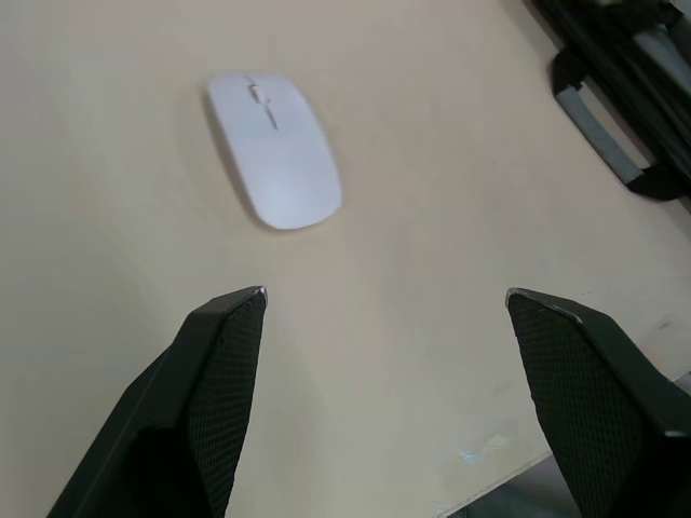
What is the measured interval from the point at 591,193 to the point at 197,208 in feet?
0.897

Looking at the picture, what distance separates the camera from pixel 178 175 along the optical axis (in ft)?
0.740

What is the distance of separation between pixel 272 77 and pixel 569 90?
251mm

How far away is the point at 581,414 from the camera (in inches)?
2.81

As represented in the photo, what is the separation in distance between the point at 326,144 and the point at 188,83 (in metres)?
0.089

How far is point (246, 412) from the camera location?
86mm

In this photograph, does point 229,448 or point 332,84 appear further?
point 332,84

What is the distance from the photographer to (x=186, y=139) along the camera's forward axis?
0.774ft

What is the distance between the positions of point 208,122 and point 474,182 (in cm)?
17.1

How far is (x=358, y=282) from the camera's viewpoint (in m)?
0.226

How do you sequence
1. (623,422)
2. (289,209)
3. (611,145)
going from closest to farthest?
1. (623,422)
2. (289,209)
3. (611,145)

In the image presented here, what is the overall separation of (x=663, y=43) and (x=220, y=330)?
17.77 inches

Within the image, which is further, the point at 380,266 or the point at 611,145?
the point at 611,145

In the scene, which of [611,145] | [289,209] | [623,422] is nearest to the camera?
[623,422]

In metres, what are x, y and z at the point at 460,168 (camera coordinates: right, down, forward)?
(0.079, -0.058, 0.285)

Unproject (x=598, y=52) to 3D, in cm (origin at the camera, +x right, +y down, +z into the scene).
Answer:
(22.1, -17.5, 36.2)

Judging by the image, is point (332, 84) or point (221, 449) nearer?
point (221, 449)

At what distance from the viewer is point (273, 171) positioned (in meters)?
0.239

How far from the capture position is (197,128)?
9.50 inches

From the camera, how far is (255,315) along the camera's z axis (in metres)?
0.095

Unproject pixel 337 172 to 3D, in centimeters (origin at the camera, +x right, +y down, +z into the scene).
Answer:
(-0.3, -5.0, 25.4)

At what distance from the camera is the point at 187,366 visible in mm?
66

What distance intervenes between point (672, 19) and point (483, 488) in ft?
1.347
